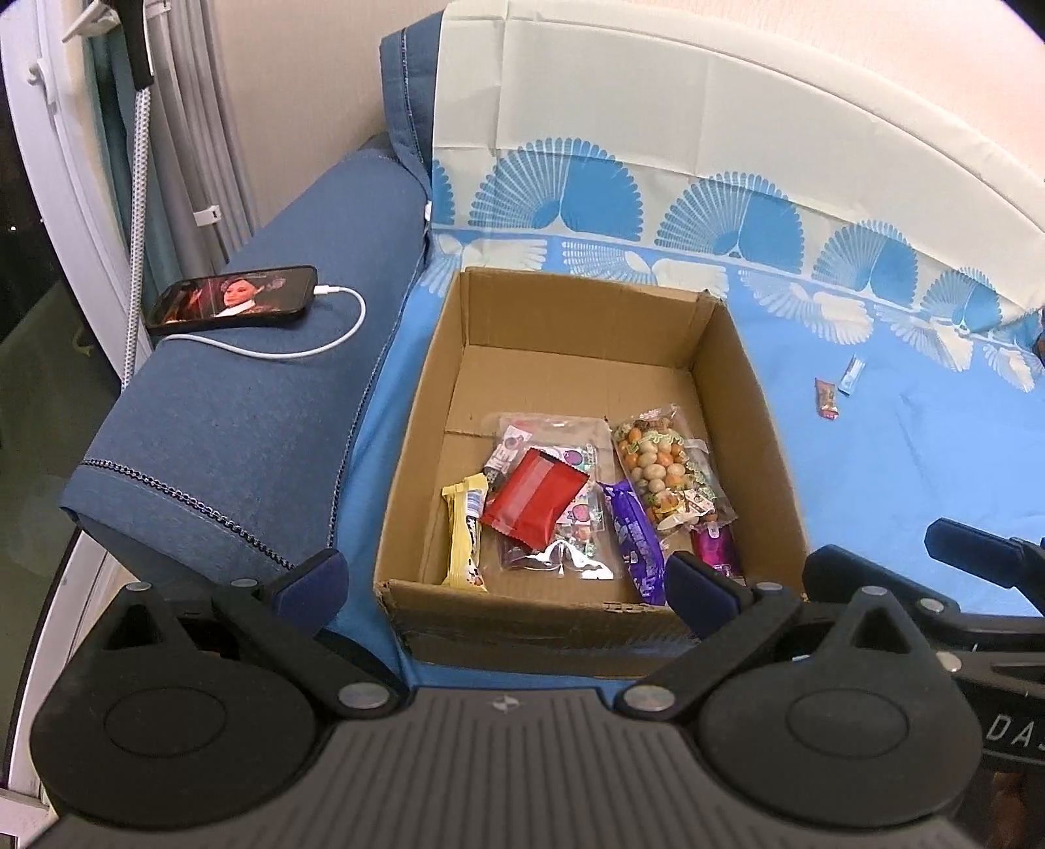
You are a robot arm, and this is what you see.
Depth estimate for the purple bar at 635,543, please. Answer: 36.1 cm.
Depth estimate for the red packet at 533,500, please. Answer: 37.5 cm.
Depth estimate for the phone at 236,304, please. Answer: 36.0 cm.
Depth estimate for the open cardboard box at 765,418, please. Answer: 36.2 cm.
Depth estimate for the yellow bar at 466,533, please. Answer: 35.7 cm.
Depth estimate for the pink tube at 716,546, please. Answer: 37.8 cm.
